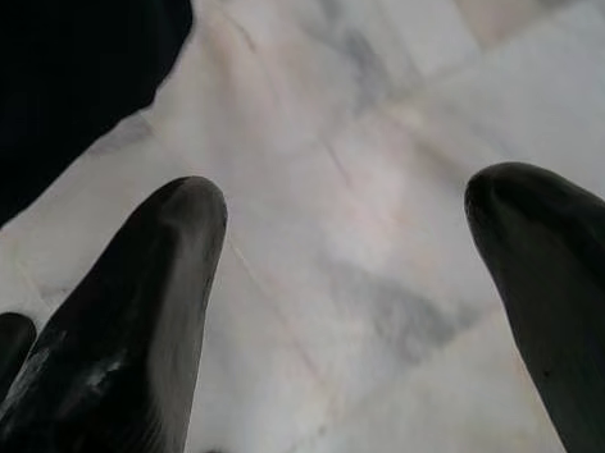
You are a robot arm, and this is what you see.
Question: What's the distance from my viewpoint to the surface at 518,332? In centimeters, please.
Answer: 9.1

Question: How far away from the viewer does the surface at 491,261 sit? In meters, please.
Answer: 0.098

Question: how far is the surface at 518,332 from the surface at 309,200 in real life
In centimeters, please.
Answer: 62.6

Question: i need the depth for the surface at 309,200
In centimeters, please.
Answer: 71.4

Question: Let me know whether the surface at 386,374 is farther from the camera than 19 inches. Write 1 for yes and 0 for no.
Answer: 1

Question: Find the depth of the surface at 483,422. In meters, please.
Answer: 0.683

